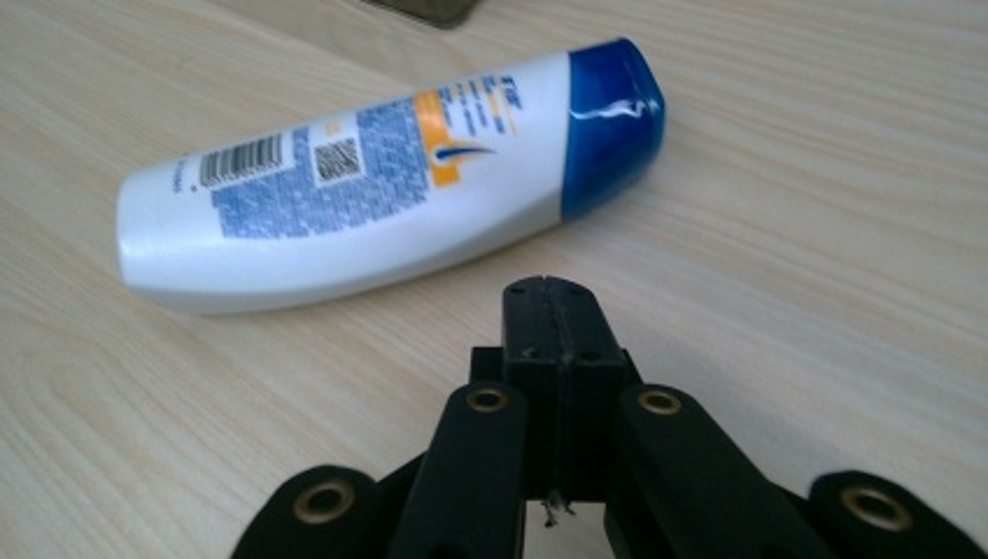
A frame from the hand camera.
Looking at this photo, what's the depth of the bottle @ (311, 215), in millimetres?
143 mm
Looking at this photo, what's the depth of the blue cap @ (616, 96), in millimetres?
143 mm
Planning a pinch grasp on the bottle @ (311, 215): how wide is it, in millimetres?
50 mm
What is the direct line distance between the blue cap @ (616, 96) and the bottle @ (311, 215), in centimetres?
9.3 cm
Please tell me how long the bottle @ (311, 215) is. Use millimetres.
163 mm
